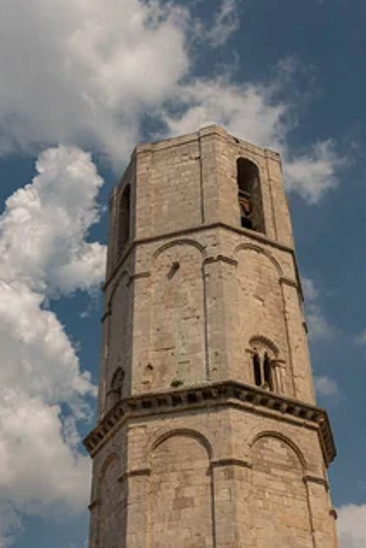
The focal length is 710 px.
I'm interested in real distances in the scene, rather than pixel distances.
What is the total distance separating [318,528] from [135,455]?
13.6 ft

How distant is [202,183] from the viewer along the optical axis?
20041 mm

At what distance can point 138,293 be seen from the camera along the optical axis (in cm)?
1824

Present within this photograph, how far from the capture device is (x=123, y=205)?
888 inches

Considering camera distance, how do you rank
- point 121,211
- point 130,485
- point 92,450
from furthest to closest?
point 121,211 → point 92,450 → point 130,485

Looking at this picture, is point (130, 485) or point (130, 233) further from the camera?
point (130, 233)

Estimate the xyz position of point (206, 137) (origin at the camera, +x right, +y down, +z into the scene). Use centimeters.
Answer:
(64, -393, 2113)

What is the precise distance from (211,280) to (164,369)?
265cm

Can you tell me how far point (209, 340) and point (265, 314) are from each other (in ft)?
6.95

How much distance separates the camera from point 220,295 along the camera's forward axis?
17444 mm

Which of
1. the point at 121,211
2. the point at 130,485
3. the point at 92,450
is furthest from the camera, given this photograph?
the point at 121,211

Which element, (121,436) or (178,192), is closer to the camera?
(121,436)

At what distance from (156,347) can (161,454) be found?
9.70ft

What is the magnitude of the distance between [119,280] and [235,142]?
216 inches

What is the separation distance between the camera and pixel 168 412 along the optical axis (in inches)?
616

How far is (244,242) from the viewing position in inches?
753

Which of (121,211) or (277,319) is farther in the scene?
(121,211)

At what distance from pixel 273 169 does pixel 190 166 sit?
10.0ft

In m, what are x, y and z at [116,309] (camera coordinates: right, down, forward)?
(-1.85, 0.98, 19.60)

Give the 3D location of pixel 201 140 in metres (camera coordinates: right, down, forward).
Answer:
(0.50, -3.83, 21.14)

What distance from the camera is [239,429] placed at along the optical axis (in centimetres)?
1503

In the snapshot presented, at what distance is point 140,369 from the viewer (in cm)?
1674

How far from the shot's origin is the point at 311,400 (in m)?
17.4
